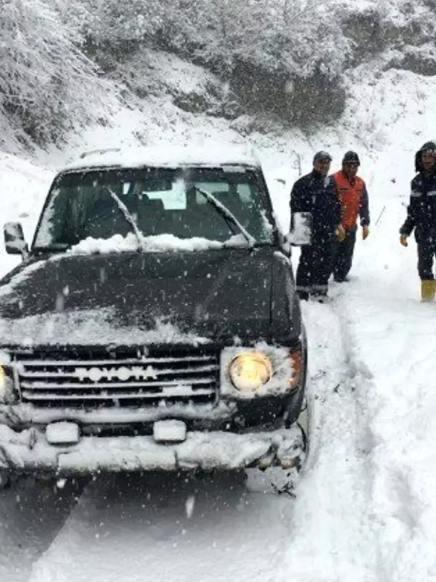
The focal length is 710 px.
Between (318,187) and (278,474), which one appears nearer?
(278,474)

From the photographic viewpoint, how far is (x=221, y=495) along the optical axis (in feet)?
14.3

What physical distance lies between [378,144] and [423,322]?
63.3ft

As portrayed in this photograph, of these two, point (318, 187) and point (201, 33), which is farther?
point (201, 33)

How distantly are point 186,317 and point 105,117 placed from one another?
17612 millimetres

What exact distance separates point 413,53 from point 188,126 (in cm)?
1140

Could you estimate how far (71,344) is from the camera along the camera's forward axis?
3482 mm

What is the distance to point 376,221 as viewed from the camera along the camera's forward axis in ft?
44.7

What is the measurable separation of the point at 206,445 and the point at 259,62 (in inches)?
913

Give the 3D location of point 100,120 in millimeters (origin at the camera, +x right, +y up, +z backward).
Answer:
(-3289, 4774, -19821)

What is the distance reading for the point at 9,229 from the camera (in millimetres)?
4910

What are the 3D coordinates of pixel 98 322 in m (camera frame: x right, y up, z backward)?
(-0.61, -0.16, -3.64)

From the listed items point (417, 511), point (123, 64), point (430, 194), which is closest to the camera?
point (417, 511)

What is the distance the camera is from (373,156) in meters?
24.6

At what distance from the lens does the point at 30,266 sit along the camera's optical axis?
15.3 feet

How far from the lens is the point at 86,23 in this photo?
22953 mm

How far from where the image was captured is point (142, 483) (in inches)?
178

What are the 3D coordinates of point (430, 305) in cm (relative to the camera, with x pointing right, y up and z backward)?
(238, -17, -792)

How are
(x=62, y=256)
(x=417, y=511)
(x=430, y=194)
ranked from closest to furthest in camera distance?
(x=417, y=511) → (x=62, y=256) → (x=430, y=194)

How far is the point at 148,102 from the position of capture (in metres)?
23.5

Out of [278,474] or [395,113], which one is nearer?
[278,474]

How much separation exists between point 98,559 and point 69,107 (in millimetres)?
14055

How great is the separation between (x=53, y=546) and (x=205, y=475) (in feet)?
2.86
